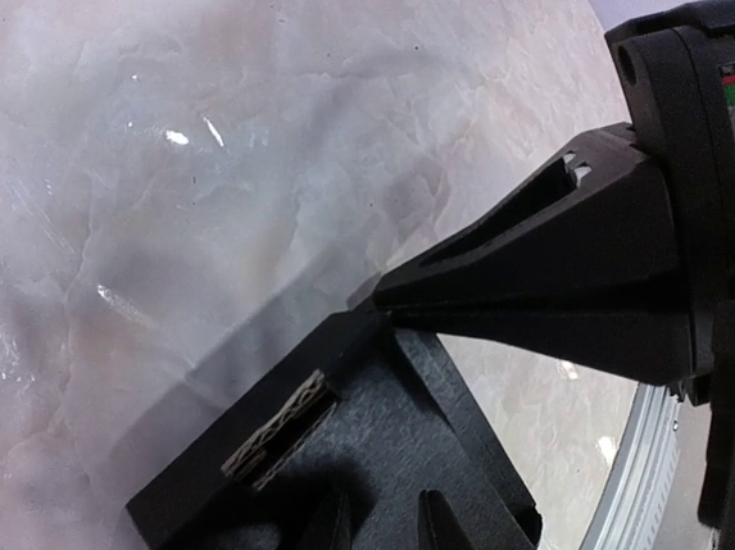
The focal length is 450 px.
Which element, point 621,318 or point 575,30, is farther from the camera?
point 575,30

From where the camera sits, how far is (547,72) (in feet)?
0.849

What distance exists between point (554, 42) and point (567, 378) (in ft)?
0.765

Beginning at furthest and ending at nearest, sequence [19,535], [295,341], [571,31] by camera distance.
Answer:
[571,31] > [295,341] > [19,535]

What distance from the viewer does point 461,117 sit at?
7.48 inches

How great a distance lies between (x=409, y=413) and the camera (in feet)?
0.369

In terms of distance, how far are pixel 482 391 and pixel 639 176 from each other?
0.393ft

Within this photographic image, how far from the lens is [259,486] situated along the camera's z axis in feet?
0.283

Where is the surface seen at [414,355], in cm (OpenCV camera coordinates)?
(1.2, 2.1, 11.8)

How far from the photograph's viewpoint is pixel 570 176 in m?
0.104

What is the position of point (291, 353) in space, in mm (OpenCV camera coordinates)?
(-21, 21, 122)

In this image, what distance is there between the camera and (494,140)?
0.204 metres

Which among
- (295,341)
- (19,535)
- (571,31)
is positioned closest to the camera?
(19,535)

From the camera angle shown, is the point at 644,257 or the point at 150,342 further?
the point at 150,342

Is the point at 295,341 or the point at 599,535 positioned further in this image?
the point at 599,535

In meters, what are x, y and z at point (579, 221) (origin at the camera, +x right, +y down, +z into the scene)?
(0.041, -0.011, 0.082)

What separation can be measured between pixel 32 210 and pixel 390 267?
10.9cm

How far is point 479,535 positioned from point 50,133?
165 millimetres

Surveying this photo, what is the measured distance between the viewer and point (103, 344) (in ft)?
0.308

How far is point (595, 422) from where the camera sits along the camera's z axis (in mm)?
238

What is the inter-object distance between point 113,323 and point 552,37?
12.65 inches

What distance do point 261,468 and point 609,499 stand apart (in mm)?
264

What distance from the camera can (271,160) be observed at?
5.08 inches
